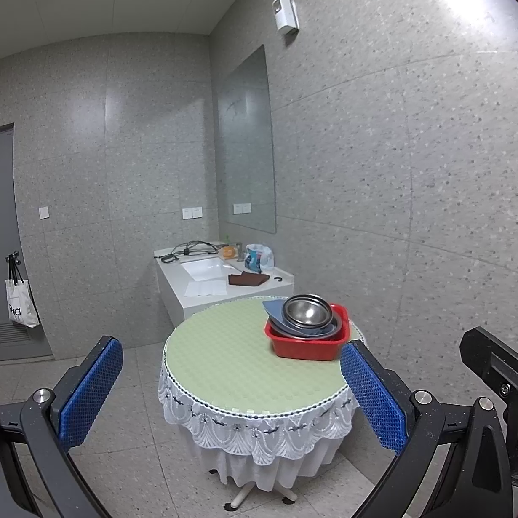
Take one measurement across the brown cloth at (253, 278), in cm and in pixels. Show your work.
True span ≈ 22.2 cm
Endpoints: (228, 277), (268, 279)
Span in pixels = √((268 - 228)² + (279 - 277)²) = 40 px
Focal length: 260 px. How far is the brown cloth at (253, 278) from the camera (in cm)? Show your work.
Distance = focal length × true span / span in pixels = 260 × 22.2 / 40 = 144.3 cm
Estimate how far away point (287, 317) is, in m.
0.640
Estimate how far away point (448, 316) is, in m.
0.561
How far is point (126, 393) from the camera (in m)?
1.599
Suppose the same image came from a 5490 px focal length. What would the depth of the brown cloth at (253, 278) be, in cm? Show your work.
Distance = focal length × true span / span in pixels = 5490 × 22.2 / 40 = 3046.9 cm
